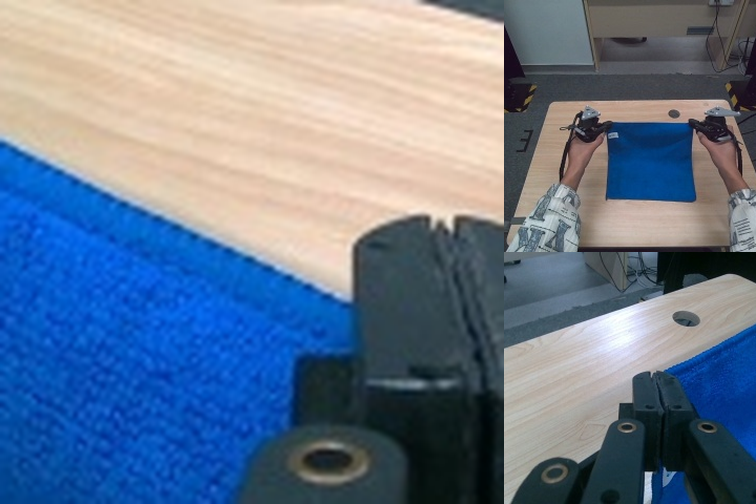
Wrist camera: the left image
Operator: Please give distance of point (355,194) from point (198,446). Answer in cm. Leave out the unit.
Robot: 21.4
Operator: In three-dimensional space, how far apart are point (71,148) and point (89,277) (cm)? Leave out the unit.
Robot: 23.1
Operator: How far back from the lens is point (71,148) (cm)? Leave out the unit.
Robot: 37.0
